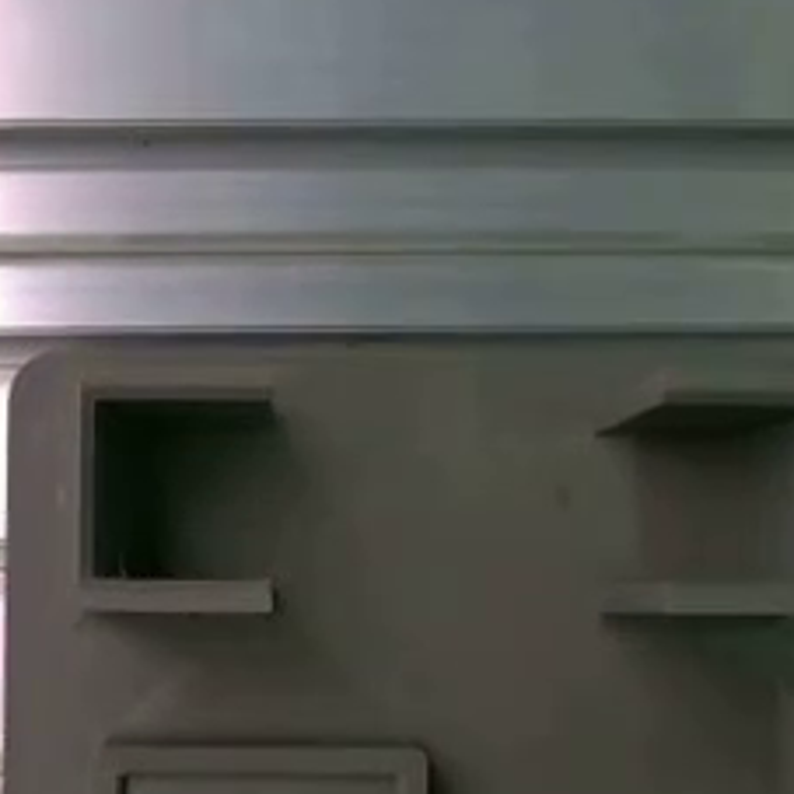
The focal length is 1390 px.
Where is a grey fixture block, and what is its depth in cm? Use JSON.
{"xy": [750, 473], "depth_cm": 24.7}
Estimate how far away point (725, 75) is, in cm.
26.5
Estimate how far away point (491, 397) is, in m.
0.256
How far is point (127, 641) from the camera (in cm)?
25.3
